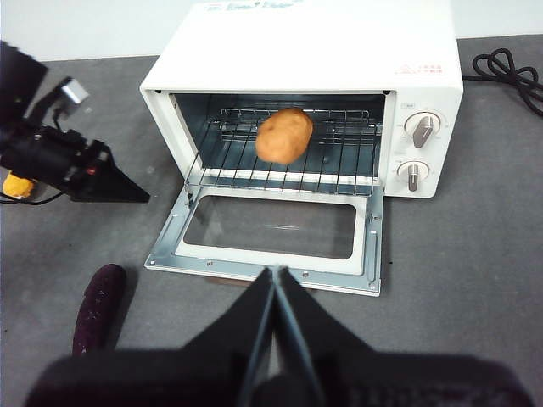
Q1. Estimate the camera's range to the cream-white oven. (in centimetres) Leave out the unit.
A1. 45.4

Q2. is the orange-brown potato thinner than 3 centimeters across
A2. Nope

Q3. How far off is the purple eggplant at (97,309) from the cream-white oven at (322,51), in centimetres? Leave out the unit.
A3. 40.9

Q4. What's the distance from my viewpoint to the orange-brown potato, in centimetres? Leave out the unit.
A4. 47.8

